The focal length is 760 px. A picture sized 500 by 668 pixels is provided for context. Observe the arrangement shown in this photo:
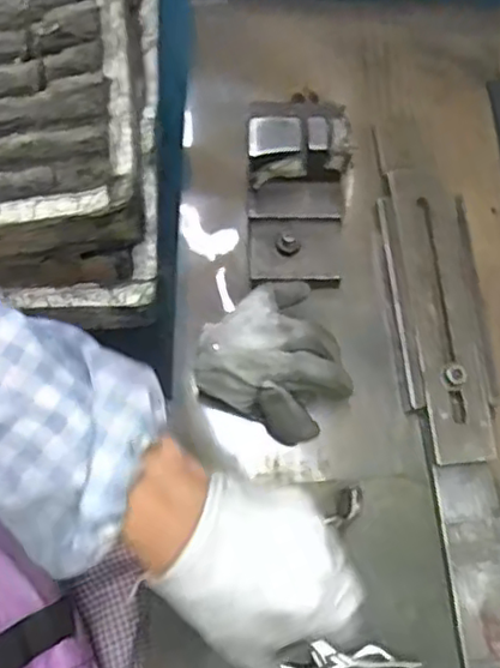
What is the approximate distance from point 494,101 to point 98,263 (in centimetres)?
35.2

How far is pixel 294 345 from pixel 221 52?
10.01 inches

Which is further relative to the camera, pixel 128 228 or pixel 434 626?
pixel 128 228

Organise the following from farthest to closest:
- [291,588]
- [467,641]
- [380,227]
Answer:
[380,227], [467,641], [291,588]

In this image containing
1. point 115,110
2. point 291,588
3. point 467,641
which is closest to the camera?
point 291,588

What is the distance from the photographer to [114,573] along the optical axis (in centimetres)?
57.7

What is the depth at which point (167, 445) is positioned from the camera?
365mm

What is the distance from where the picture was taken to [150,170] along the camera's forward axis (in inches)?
27.93

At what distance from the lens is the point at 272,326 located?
0.46 meters

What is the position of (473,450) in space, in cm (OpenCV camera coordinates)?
(14.2, 7.4, 48.1)

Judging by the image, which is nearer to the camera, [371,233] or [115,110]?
[371,233]

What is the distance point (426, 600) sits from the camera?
0.47 m

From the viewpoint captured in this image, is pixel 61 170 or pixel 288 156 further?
pixel 61 170

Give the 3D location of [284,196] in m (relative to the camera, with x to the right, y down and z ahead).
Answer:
(0.023, -0.092, 0.512)

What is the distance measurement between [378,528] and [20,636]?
22.6 cm

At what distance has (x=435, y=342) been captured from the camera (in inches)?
19.55

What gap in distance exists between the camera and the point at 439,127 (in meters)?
0.56

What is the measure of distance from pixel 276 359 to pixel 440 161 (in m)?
0.21

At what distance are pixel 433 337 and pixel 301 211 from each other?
4.76 inches

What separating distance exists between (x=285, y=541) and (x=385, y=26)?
0.42 meters

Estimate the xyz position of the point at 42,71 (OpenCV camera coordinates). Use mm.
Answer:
(-179, -226, 660)

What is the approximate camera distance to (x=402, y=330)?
0.50 m

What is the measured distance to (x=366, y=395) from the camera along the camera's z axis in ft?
1.66
